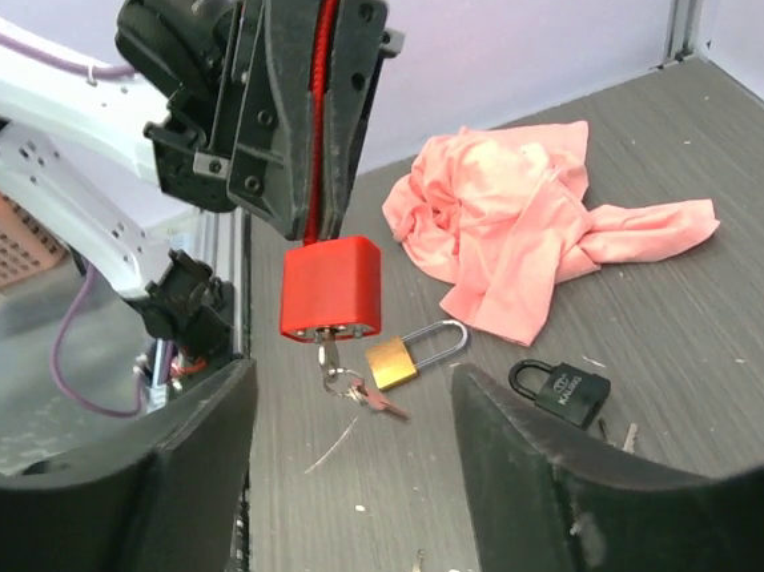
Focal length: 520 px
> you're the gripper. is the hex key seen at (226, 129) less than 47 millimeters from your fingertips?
I can't find the hex key in this picture.
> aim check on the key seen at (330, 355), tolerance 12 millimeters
no
